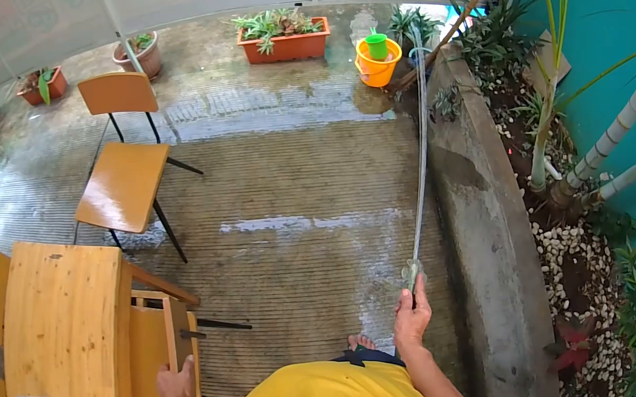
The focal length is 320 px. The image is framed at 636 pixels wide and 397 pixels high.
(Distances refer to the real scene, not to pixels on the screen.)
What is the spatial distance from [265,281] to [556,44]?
4.965ft

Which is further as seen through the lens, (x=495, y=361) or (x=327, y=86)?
(x=327, y=86)

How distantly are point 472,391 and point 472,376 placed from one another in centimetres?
7.4

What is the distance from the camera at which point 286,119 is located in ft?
6.508

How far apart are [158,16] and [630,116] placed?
2324mm

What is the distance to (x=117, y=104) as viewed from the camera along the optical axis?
3.737ft

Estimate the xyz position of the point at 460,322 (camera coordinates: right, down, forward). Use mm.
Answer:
(668, 607, 1346)

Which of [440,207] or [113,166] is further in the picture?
[440,207]

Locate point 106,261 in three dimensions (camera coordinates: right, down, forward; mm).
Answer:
(-625, 201, 786)

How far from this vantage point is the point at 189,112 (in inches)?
81.15

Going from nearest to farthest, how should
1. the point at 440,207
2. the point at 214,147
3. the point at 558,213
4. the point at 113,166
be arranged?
the point at 558,213, the point at 113,166, the point at 440,207, the point at 214,147

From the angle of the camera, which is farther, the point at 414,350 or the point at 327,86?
the point at 327,86

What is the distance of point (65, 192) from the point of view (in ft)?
5.800

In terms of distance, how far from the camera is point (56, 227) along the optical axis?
64.11 inches

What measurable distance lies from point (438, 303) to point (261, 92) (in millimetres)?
1680

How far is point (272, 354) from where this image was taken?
52.66 inches

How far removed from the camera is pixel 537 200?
108.7 cm

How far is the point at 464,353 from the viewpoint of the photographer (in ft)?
4.182

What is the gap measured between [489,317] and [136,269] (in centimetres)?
132.2

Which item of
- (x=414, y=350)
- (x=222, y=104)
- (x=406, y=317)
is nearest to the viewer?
(x=414, y=350)

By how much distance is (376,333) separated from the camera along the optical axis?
4.434 ft

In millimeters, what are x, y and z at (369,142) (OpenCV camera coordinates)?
(309, -334, 1872)

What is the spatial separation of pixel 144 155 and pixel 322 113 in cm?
113.3
